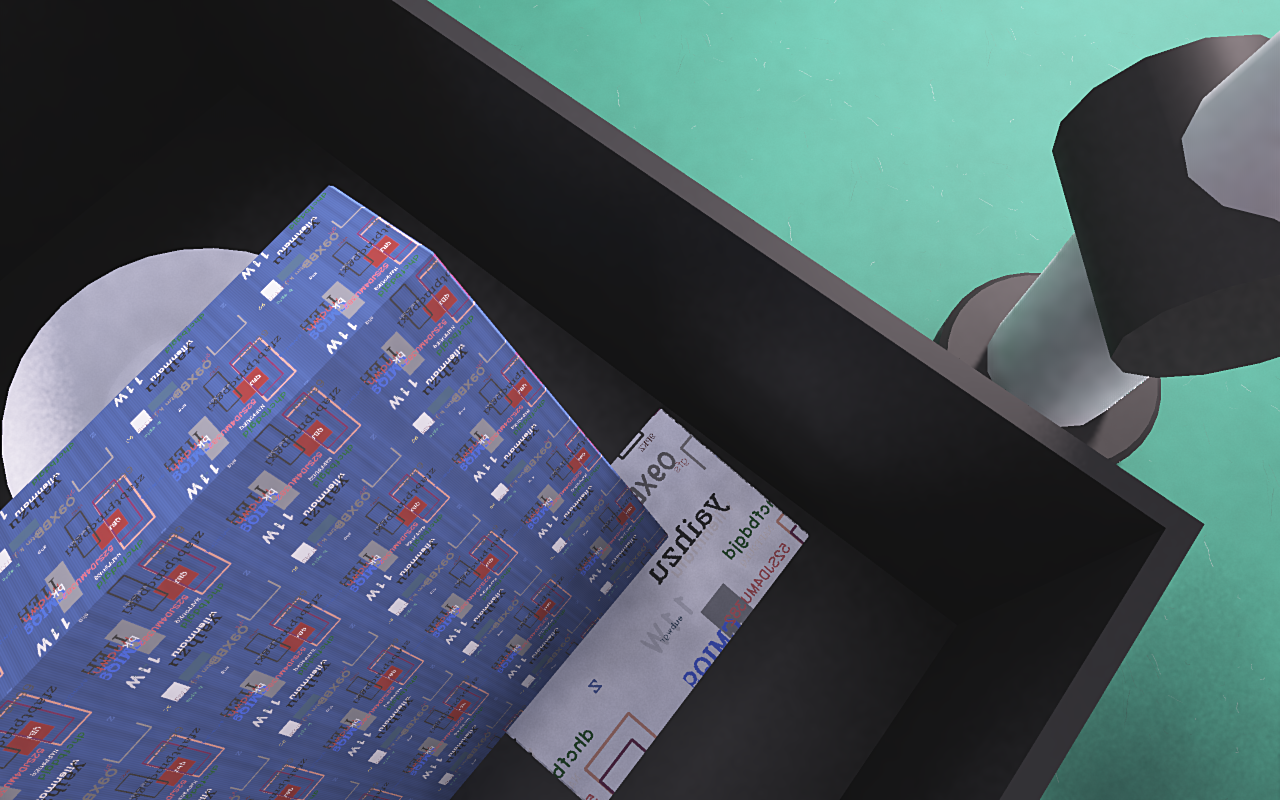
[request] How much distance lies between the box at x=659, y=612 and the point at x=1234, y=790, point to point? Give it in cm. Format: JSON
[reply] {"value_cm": 31.7}
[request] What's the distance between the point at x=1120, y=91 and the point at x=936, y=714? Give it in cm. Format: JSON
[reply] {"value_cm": 27.6}
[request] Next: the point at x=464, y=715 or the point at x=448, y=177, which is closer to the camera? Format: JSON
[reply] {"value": "point at x=464, y=715"}
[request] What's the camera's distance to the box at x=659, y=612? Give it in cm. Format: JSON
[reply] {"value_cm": 44.9}
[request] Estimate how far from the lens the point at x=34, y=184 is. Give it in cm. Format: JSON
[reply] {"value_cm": 56.6}
